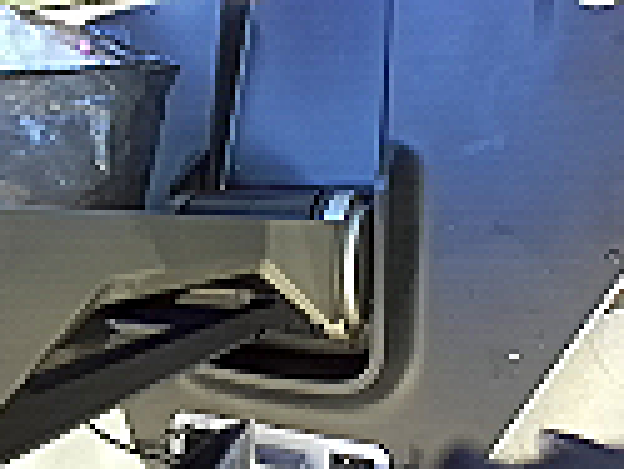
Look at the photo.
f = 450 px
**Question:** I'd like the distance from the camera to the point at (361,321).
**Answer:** Around 381 mm.

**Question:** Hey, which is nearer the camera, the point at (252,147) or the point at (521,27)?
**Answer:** The point at (521,27).

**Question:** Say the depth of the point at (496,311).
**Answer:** Around 377 mm.

